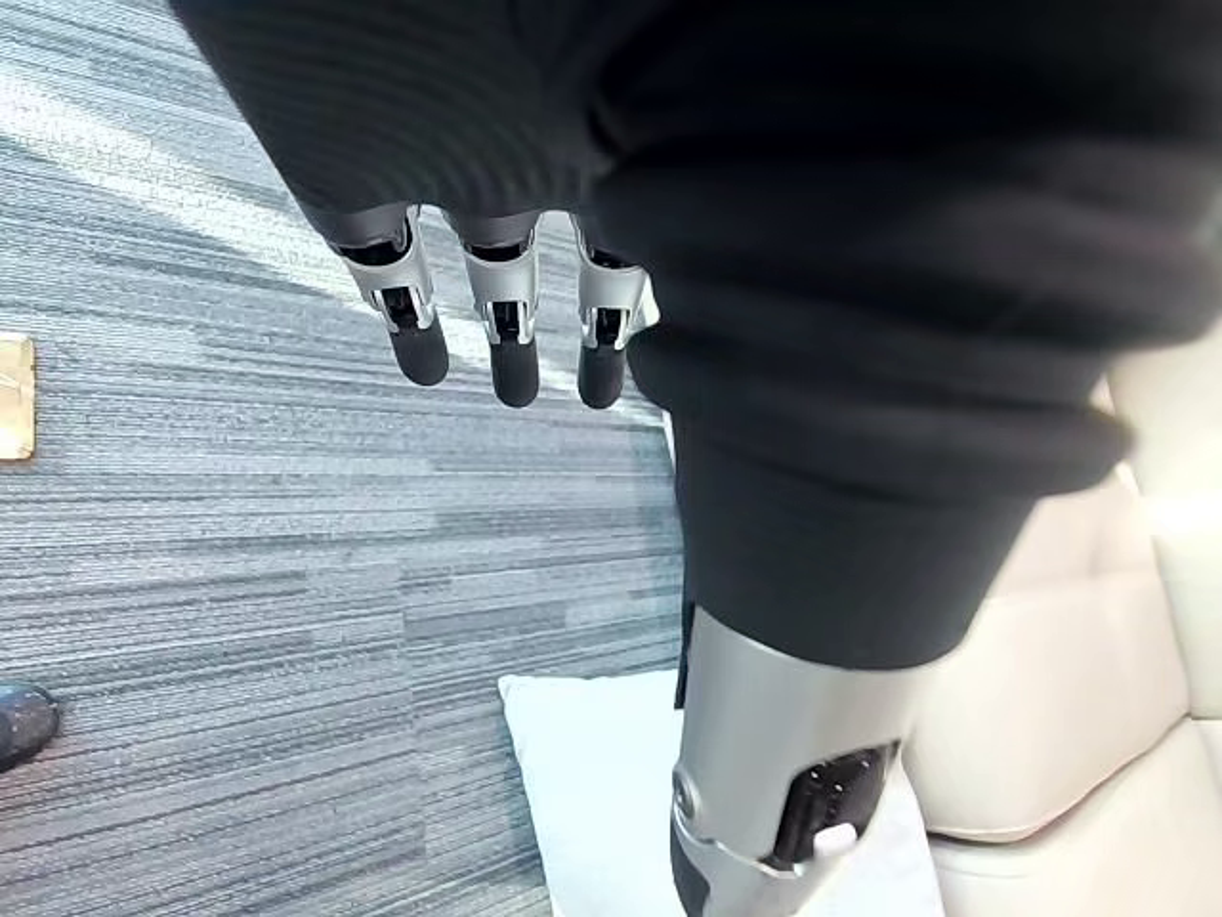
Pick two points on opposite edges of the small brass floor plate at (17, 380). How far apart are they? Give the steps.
Real span ≈ 10.3 cm
Edges: (17, 335), (17, 459)
Apparent span = 459 − 335 = 124 px
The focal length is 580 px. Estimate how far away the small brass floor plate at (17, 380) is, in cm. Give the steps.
Distance = focal length × real span ÷ apparent span = 580 × 10.3 ÷ 124 = 48.2 cm
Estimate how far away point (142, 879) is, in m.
0.430
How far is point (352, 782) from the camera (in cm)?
51.1
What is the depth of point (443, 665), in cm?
57.0
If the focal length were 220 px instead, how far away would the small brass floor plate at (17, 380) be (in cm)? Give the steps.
Distance = focal length × real span ÷ apparent span = 220 × 10.3 ÷ 124 = 18.3 cm
